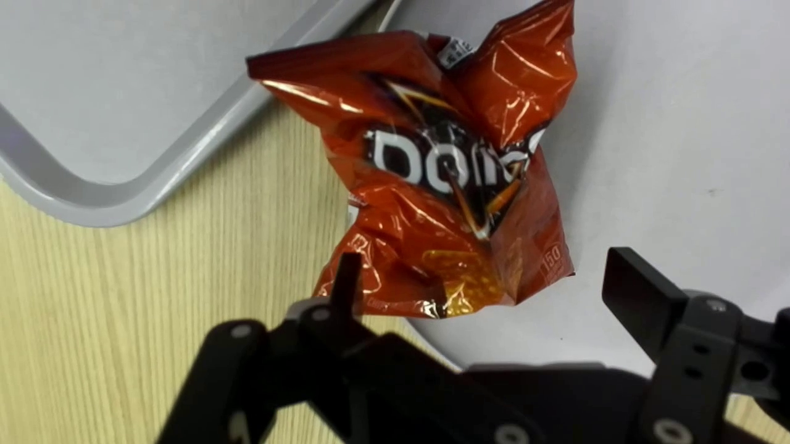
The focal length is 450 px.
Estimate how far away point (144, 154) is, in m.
0.240
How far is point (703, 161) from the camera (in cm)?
21.4
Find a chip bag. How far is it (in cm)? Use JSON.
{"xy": [432, 111], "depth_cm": 14.2}
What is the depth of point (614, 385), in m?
0.088
